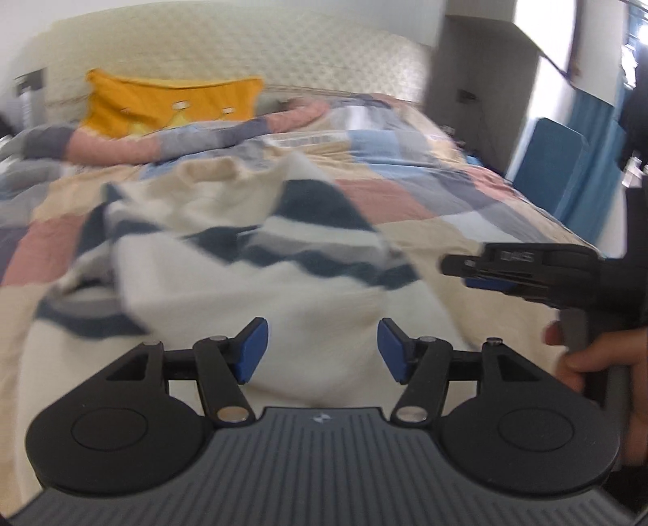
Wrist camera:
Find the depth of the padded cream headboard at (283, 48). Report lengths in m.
1.023
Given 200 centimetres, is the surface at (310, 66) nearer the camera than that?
Yes.
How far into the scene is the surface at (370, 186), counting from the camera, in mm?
700
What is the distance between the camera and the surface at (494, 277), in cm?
19.9
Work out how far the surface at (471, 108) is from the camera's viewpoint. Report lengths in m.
1.611
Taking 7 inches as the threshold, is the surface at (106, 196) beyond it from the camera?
Yes.
